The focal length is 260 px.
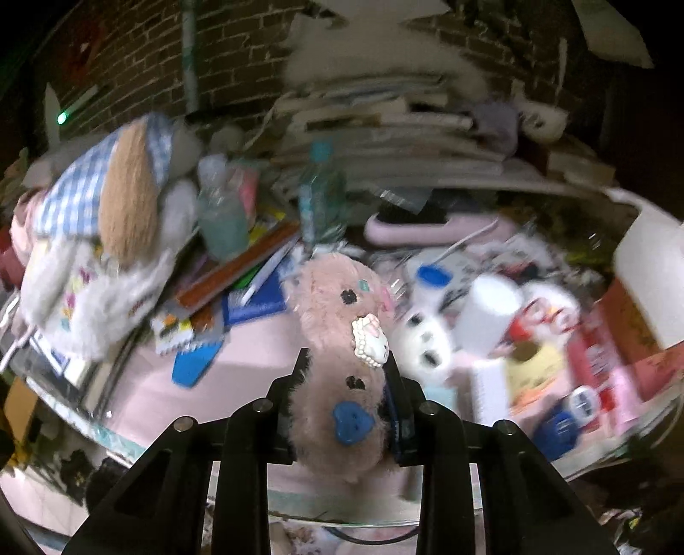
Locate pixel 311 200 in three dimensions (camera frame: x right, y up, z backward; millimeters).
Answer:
(-30, 91, -250)

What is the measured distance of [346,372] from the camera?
91 millimetres

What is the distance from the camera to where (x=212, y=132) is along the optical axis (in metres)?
0.377

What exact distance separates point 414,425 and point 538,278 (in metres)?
0.231

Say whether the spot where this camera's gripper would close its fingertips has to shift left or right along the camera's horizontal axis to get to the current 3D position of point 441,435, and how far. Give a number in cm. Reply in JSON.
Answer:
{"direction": "right", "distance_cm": 2.9}

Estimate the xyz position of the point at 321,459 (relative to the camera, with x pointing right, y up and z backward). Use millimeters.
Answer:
(-6, -52, -69)

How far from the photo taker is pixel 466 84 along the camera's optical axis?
31.6 cm

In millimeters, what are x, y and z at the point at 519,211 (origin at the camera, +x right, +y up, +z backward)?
(292, 132, -347)

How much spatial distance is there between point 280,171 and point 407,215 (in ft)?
0.569

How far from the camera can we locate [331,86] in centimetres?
27.3

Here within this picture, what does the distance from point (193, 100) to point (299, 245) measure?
52.2 cm

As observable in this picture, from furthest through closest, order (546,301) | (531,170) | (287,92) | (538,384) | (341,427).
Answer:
(287,92) > (531,170) > (546,301) > (538,384) > (341,427)

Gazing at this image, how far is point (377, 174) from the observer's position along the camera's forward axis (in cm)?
28.7

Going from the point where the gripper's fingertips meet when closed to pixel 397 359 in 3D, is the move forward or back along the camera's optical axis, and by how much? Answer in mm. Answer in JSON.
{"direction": "forward", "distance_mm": 28}

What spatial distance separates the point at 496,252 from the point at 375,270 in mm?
162

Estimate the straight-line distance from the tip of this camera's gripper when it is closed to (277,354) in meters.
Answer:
0.077

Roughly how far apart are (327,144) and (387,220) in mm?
102

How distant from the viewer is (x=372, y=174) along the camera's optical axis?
288 mm

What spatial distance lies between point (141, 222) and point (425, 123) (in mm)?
337

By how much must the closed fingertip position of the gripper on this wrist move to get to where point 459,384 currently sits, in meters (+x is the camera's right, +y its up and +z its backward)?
(0.084, -0.032, -0.036)

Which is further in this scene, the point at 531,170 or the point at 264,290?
the point at 531,170

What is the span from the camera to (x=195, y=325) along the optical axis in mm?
198

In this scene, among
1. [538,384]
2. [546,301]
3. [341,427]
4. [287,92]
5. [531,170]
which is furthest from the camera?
[287,92]

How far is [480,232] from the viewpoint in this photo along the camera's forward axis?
278mm

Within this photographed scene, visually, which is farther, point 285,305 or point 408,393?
point 285,305

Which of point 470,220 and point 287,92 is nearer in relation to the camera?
point 470,220

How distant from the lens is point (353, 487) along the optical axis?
119 mm
